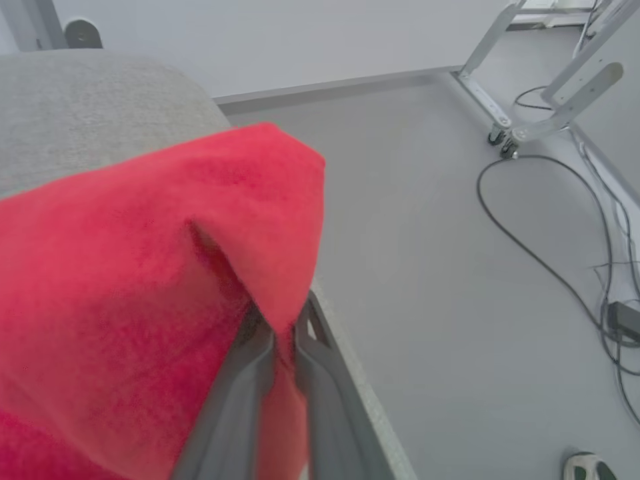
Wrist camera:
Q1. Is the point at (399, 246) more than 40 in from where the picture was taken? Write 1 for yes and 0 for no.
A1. 0

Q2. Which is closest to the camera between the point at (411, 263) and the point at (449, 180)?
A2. the point at (411, 263)

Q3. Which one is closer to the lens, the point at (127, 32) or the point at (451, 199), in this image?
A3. the point at (127, 32)

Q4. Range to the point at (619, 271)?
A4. around 29.6 in

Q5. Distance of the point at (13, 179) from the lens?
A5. around 6.8 in

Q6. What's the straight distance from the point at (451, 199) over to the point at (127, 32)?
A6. around 25.3 in

